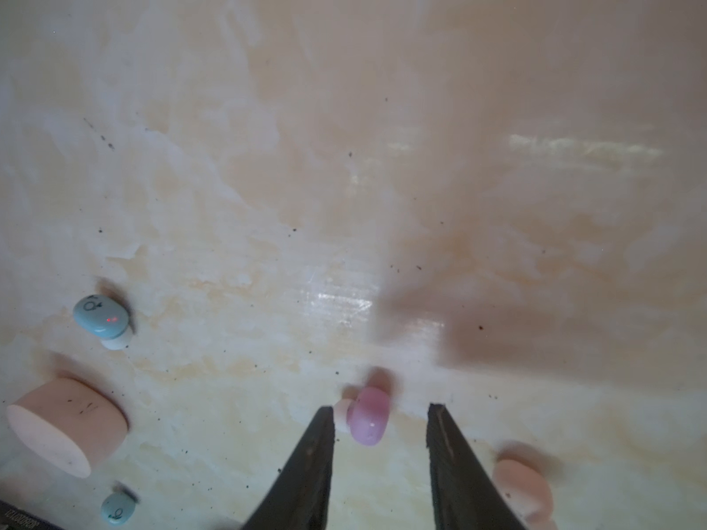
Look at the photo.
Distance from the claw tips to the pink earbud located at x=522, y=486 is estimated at 6 cm.
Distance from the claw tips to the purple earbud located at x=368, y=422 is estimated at 2 cm.
